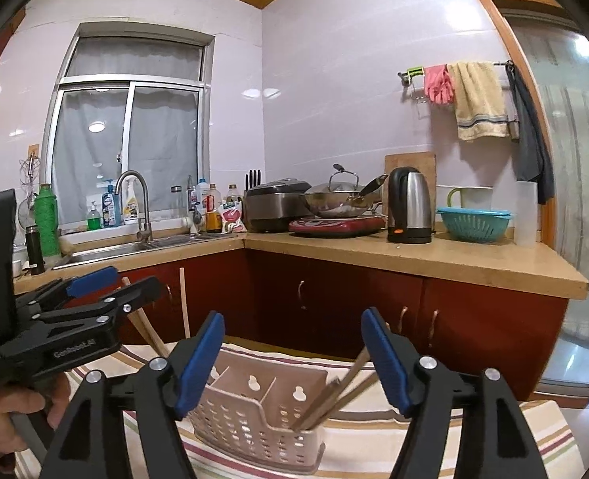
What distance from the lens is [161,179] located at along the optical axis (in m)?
1.373

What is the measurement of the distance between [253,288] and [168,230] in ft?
2.174

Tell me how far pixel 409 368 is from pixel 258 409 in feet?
0.556

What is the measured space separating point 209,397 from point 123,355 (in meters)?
0.410

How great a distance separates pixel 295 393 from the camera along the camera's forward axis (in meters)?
0.236

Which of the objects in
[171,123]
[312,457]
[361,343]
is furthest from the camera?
[171,123]

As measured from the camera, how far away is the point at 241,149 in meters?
1.593

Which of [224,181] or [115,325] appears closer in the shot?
[115,325]

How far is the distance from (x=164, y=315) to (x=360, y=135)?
1.209m

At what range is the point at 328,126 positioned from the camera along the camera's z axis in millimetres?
1289

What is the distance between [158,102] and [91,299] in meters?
1.375

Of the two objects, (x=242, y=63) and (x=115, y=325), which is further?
(x=242, y=63)

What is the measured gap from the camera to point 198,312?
0.856 m

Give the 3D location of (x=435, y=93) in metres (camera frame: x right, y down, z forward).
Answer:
(0.563, -0.595, 0.726)

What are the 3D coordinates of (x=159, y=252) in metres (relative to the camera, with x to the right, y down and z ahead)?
(-0.478, 0.040, 0.771)

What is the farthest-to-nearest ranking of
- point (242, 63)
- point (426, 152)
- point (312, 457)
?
point (242, 63), point (426, 152), point (312, 457)

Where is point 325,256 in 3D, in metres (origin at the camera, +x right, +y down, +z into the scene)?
(0.086, 0.049, 0.681)

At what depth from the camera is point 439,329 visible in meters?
0.463

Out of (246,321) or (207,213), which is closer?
(246,321)

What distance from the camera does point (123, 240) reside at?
1081mm

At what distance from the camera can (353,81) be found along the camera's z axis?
3.652 feet

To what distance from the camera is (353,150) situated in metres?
1.202

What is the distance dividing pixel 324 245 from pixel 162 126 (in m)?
1.405
